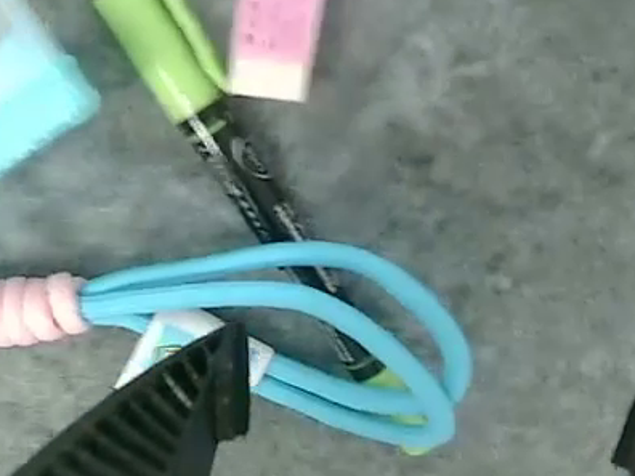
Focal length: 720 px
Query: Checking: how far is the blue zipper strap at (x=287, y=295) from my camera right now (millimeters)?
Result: 149 millimeters
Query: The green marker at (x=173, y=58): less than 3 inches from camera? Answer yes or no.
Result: no
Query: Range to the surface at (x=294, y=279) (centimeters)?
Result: 16.2 centimeters
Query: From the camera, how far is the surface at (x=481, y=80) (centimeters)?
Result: 15.9 centimeters
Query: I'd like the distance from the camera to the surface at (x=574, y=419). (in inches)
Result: 7.2 inches
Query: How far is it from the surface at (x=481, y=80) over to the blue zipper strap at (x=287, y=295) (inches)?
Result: 2.5 inches
